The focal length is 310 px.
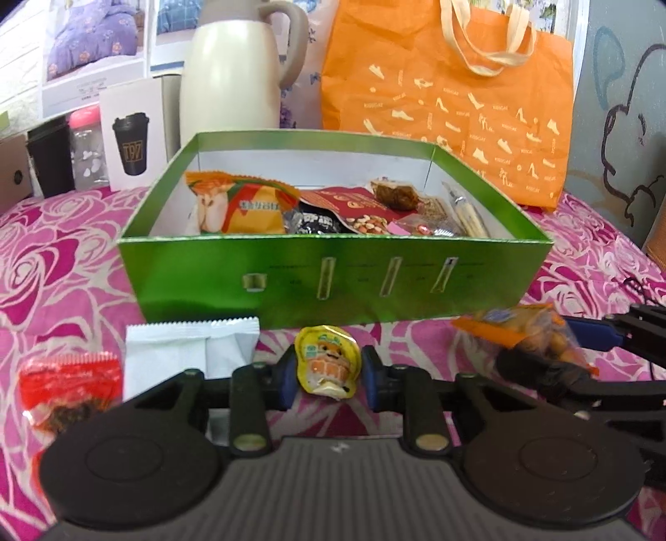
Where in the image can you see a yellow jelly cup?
[327, 363]

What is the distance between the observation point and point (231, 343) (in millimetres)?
145

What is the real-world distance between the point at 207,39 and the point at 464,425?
15.84 inches

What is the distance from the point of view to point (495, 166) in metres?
0.36

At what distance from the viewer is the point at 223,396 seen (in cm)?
8.9

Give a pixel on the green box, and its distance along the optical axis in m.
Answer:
(333, 274), 0.163 m

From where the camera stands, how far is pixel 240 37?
0.25 m

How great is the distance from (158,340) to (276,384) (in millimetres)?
81

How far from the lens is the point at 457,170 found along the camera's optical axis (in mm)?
303

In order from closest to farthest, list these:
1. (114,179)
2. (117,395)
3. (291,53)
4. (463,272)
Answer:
1. (117,395)
2. (463,272)
3. (291,53)
4. (114,179)

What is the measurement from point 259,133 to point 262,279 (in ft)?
0.67

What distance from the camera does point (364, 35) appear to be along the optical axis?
0.30 metres

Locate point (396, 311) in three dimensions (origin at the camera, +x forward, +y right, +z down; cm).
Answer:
(19.4, 3.3, 2.2)

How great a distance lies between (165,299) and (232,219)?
6.0 centimetres

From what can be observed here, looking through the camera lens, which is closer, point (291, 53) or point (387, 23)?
point (291, 53)

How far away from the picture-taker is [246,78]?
281 mm

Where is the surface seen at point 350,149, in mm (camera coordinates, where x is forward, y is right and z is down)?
(322, 7, -140)

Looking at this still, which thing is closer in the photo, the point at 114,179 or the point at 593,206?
the point at 114,179

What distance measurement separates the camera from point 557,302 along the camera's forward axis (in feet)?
0.77
